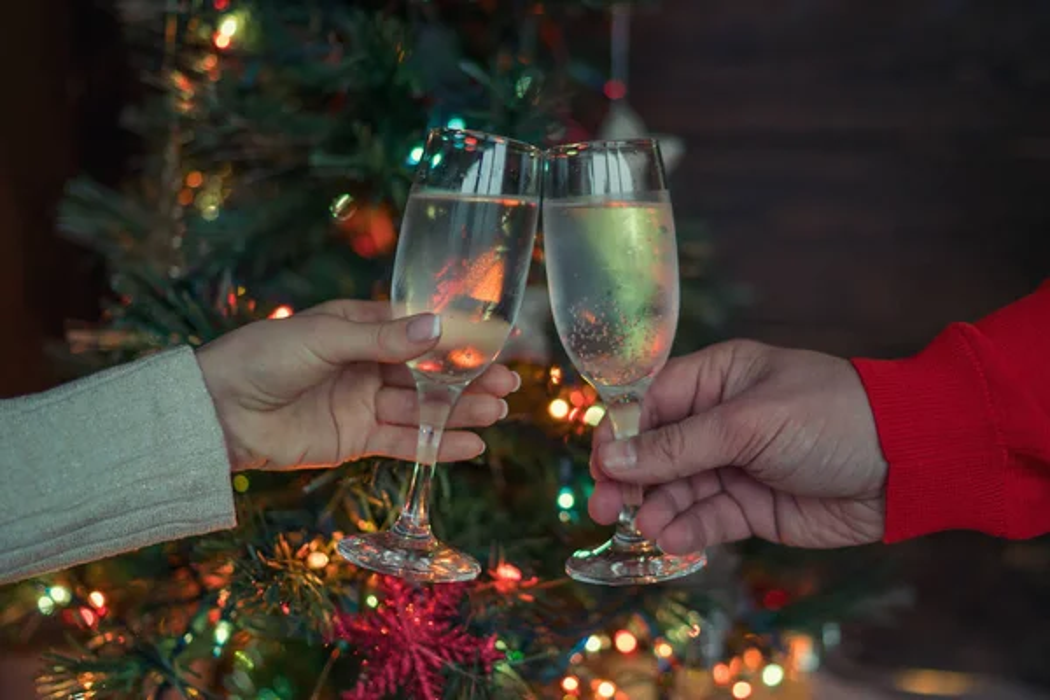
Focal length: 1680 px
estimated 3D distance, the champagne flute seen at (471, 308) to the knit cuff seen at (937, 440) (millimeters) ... 233
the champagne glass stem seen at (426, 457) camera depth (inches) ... 29.2
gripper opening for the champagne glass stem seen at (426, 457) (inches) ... 0.3
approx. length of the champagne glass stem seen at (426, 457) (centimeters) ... 6.9
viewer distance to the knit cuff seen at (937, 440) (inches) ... 30.8
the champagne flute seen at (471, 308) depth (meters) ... 0.715
